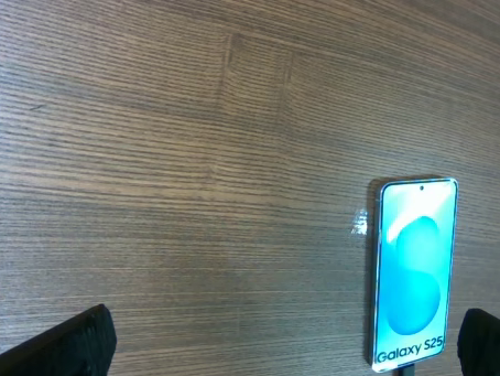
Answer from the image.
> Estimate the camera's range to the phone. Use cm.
26 cm.
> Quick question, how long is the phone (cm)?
14 cm.
